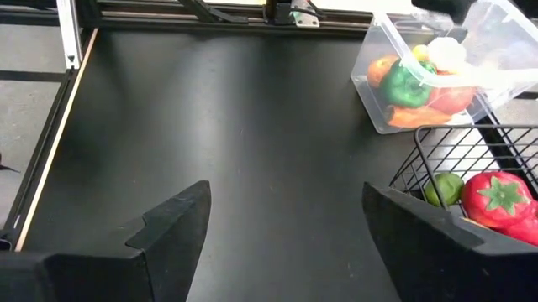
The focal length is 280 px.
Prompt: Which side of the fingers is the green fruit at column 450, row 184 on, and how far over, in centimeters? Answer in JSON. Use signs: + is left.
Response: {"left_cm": -24.0}

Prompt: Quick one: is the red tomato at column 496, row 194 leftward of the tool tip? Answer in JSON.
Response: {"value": false}

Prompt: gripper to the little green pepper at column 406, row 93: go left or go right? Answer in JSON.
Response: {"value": "right"}

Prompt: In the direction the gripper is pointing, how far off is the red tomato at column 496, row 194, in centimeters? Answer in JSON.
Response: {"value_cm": 18.8}

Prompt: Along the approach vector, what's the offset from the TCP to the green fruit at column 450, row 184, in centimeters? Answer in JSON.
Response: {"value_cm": 23.8}

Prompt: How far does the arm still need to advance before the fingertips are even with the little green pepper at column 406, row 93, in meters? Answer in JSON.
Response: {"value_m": 0.304}

